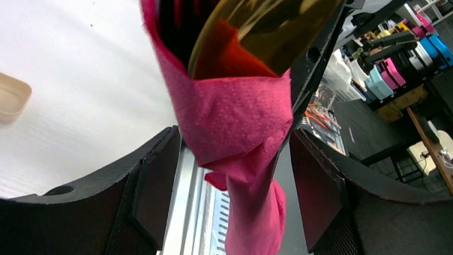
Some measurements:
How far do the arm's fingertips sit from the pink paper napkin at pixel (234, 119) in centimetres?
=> 6.3
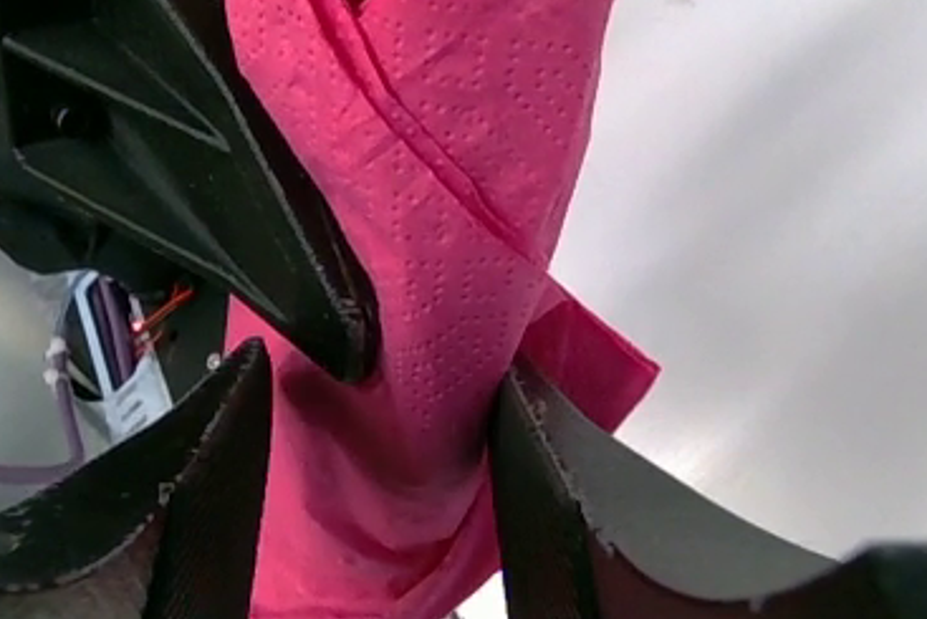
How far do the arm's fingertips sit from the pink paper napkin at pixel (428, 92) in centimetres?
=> 5.6
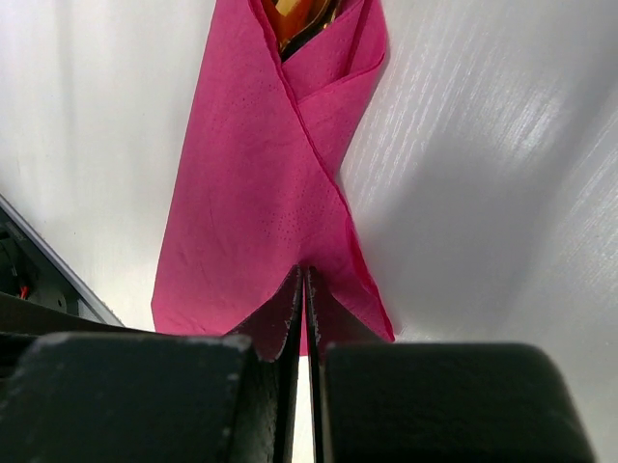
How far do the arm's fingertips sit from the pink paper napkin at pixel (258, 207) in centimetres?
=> 3.2
